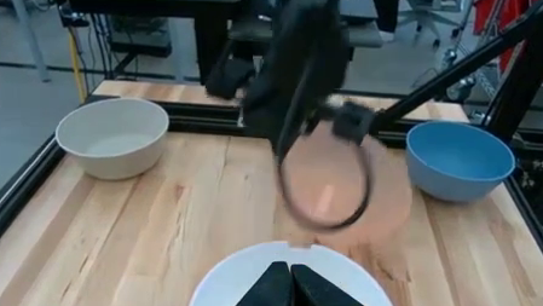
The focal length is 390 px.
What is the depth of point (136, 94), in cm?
80.1
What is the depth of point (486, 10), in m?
2.645
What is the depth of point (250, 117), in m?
0.372
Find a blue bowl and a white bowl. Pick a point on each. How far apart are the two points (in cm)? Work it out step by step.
Blue bowl: pixel (461, 161), depth: about 61.9 cm
White bowl: pixel (111, 132), depth: about 67.4 cm
Gap in the image plane: about 57.8 cm
Depth gap = 67.4 - 61.9 = 5.5 cm
Total distance = sqrt(gap in the image plane^2 + depth gap^2) = sqrt(57.8^2 + 5.5^2) = 58.1 cm
